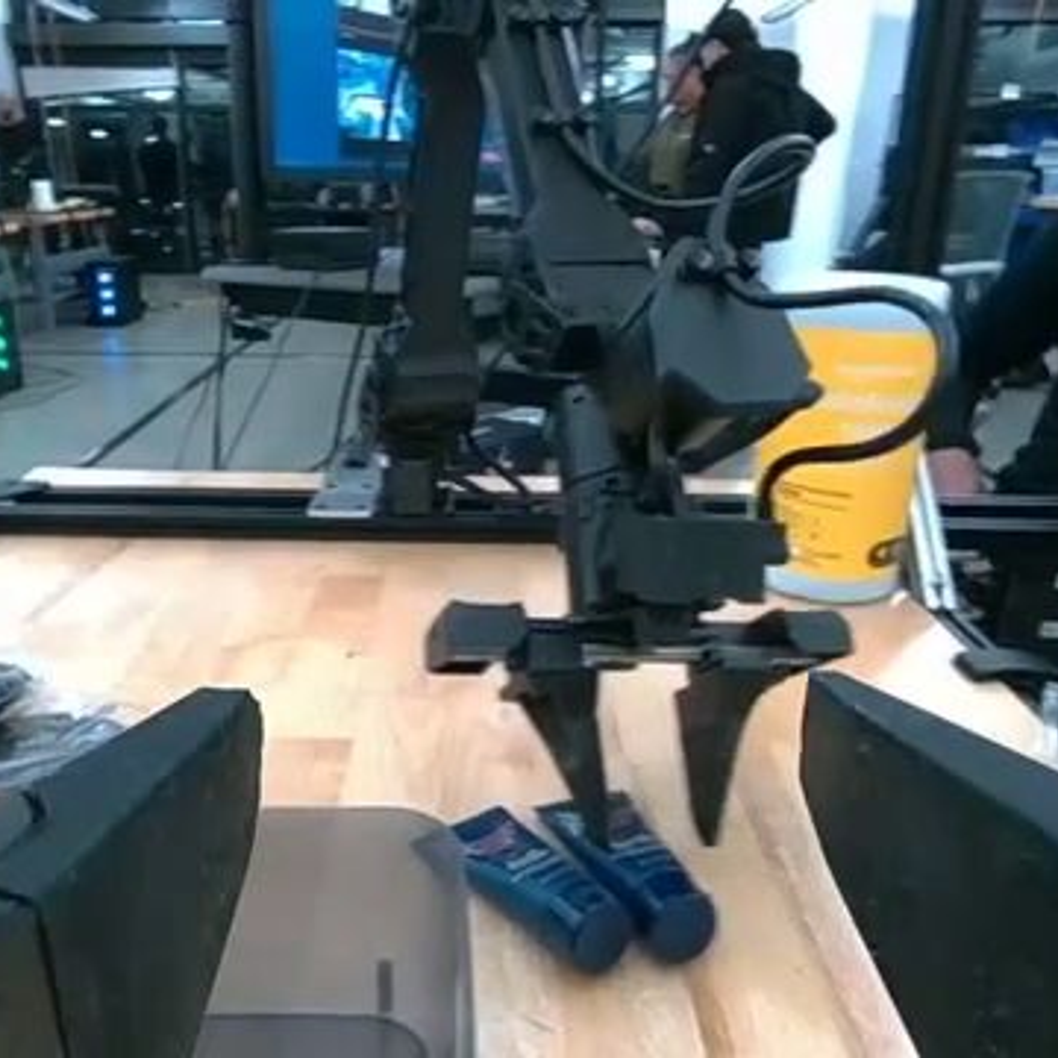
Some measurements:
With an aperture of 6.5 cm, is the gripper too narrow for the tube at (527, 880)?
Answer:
Nope
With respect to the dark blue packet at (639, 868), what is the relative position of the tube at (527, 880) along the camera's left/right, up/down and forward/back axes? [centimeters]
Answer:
Left 4.4 cm / down 0.2 cm / back 0.6 cm
